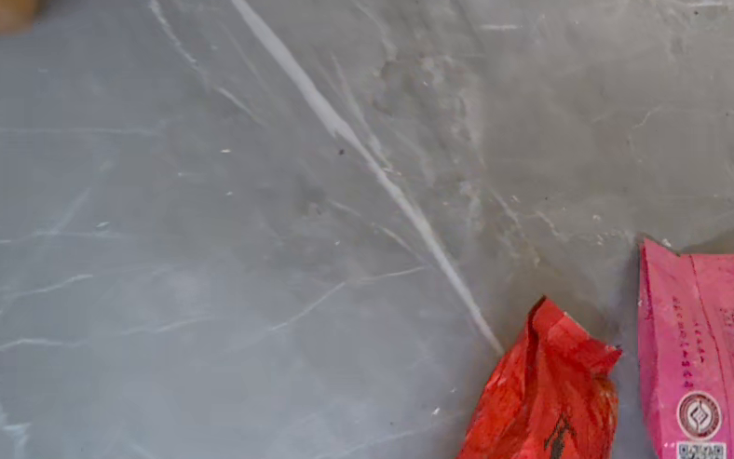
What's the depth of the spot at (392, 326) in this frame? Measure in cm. ~20.7 cm
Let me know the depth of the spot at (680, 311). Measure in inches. ~8.1 in
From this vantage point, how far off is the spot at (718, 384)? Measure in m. ~0.190 m
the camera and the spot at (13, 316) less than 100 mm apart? no
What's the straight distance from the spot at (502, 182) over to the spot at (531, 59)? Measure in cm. ~4.5 cm
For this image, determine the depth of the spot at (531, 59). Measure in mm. ~224 mm
